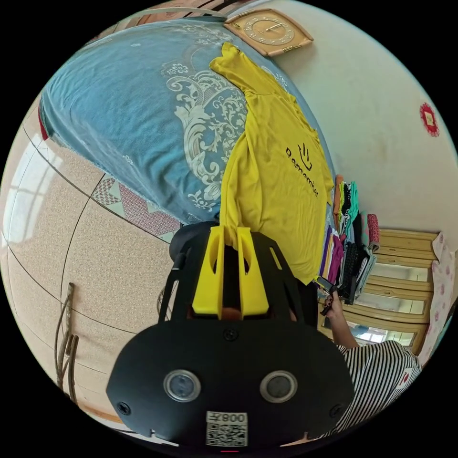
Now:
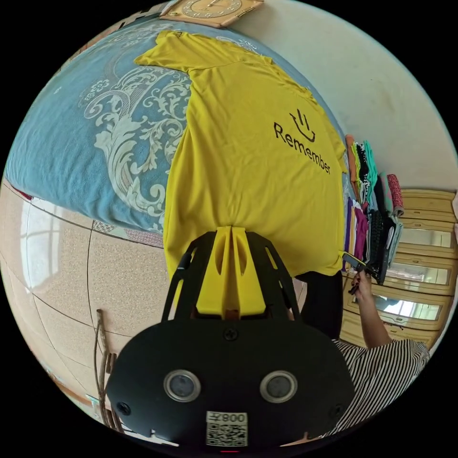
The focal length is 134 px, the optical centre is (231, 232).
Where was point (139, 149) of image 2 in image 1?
[207, 134]
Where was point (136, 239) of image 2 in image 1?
[132, 220]
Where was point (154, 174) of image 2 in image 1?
[214, 155]
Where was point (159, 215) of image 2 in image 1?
[208, 184]
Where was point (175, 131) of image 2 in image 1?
[230, 134]
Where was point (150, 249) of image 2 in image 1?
[143, 234]
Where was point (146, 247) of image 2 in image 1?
[139, 230]
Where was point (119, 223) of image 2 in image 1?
[165, 181]
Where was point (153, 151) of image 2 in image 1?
[216, 140]
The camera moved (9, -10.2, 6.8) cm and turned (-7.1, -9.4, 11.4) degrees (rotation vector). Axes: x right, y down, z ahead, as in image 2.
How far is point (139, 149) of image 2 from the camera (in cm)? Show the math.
Same point in image 1: (207, 134)
Lens distortion: too large to triangulate
Estimated depth ≈ 16.1 cm
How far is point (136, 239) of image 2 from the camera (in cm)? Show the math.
Same point in image 1: (132, 220)
Lens distortion: too large to triangulate
Estimated depth ≈ 74.3 cm
